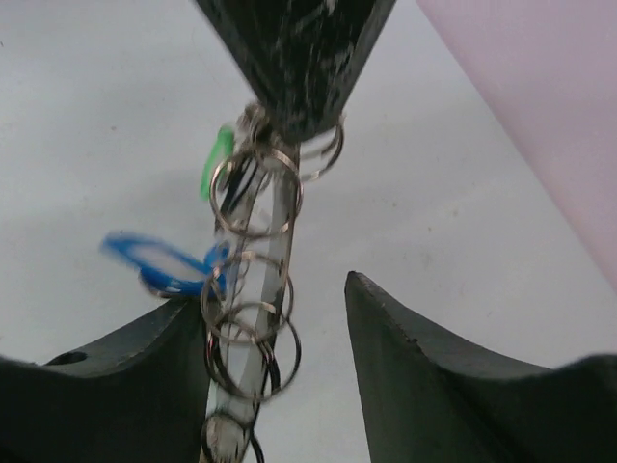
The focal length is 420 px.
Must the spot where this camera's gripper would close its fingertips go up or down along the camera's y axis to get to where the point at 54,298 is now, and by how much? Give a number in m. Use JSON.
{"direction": "down", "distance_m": 0.025}

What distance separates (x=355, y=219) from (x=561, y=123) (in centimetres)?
34.7

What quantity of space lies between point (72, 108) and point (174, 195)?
10.4cm

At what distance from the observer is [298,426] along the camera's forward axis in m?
0.30

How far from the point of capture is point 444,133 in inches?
21.04

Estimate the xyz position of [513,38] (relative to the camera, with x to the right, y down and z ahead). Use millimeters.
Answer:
(273, -258, 567)

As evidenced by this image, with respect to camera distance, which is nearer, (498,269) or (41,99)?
(41,99)

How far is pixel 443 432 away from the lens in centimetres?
6.0

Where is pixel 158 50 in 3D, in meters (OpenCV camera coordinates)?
(-0.139, -0.168, 0.376)

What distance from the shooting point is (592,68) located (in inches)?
20.26

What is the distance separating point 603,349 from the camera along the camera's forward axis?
501 millimetres

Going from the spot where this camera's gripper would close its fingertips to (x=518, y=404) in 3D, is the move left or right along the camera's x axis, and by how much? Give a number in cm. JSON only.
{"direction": "right", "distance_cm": 3.2}

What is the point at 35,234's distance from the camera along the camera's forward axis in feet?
0.87

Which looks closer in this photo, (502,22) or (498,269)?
(498,269)

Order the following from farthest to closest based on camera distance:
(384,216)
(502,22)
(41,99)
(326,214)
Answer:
(502,22), (384,216), (326,214), (41,99)

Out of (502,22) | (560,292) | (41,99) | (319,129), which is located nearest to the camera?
(319,129)

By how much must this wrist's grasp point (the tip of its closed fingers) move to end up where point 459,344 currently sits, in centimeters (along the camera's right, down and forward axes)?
(4.0, 0.5, -6.5)

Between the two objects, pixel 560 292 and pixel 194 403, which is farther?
pixel 560 292

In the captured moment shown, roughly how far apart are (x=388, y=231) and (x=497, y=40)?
358mm

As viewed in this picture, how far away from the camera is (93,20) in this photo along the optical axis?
1.164ft

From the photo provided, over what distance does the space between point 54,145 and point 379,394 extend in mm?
302

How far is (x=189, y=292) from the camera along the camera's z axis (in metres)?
0.12

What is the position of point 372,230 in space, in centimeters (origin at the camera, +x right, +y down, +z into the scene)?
(6.2, -0.1, 40.9)

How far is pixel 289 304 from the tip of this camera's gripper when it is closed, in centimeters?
18.4

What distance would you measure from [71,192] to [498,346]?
410 mm

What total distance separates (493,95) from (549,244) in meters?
0.23

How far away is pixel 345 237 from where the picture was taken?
38.9 centimetres
